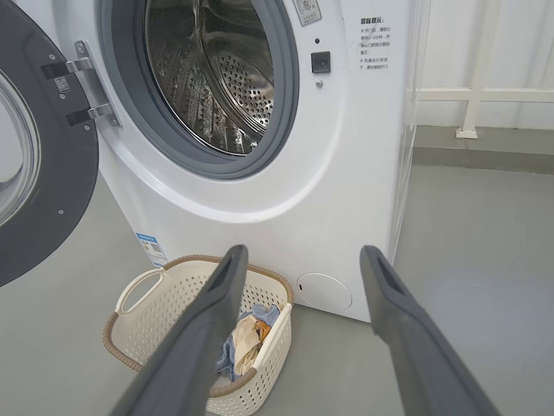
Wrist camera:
viewer distance to the surface at (191, 178): 51.9 cm
depth at the surface at (101, 281): 76.5 cm
the surface at (251, 331) range from camera: 45.6 cm
direct distance the surface at (236, 265)–the surface at (251, 331): 41.1 cm
sensor-to-surface at (334, 227) distance: 41.7 cm
depth at the surface at (236, 265): 8.6 cm
the surface at (283, 200) distance from viewpoint: 45.2 cm
the surface at (171, 166) camera distance: 52.3 cm
